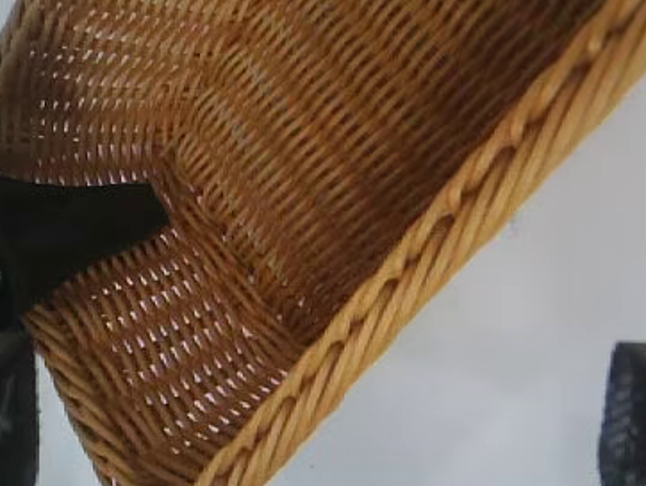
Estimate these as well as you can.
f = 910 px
Q: From this vantage point, how far off is the spot at pixel (452,402) in centimetres? Digits only.
A: 32.0
Q: What depth does the camera see the spot at pixel (329,125) at in centimetres? Digits only.
A: 33.8
Q: distance from camera to the spot at pixel (573,340) in centimetres? Digits only.
A: 28.7
Q: Determine whether the spot at pixel (331,41) is located at a distance greater than 20 cm from the camera. Write 1 for yes and 0 for no.
A: 1
Q: How far do you reckon the spot at pixel (331,41) is from the spot at pixel (452,402) in centimetres? Digits only.
A: 13.6
Q: For this image, determine the depth of the spot at pixel (447,120). Give it in centimetres. Digits only.
A: 30.3
